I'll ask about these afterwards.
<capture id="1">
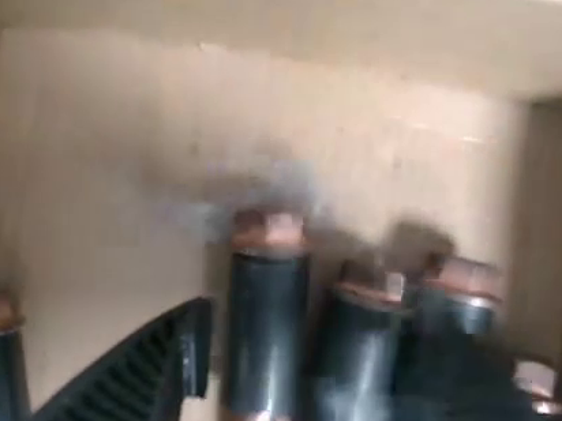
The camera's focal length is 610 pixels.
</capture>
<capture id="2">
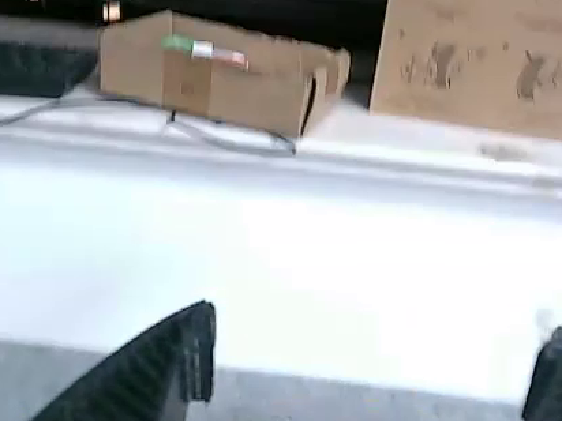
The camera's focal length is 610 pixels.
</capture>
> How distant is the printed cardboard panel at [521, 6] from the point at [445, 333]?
0.304 m
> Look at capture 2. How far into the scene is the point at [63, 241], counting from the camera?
0.582 m
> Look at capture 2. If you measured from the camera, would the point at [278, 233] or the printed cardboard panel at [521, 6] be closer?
the printed cardboard panel at [521, 6]
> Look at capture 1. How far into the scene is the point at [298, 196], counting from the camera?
0.152 m
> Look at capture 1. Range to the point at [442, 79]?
0.151 m
